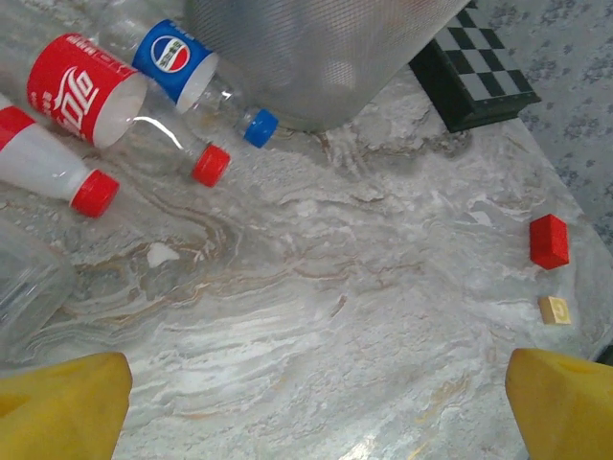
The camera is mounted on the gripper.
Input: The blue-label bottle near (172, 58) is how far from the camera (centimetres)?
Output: From the lens, the blue-label bottle near (172, 58) is about 27.7 centimetres away.
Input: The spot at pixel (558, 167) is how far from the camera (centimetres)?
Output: From the lens, the spot at pixel (558, 167) is about 64.6 centimetres away.
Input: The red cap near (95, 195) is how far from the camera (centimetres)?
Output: From the lens, the red cap near (95, 195) is about 24.3 centimetres away.
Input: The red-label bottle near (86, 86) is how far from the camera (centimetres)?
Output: From the lens, the red-label bottle near (86, 86) is about 23.5 centimetres away.
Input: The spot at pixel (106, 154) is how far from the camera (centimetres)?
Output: From the lens, the spot at pixel (106, 154) is about 28.4 centimetres away.
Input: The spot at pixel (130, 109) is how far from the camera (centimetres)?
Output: From the lens, the spot at pixel (130, 109) is about 25.5 centimetres away.
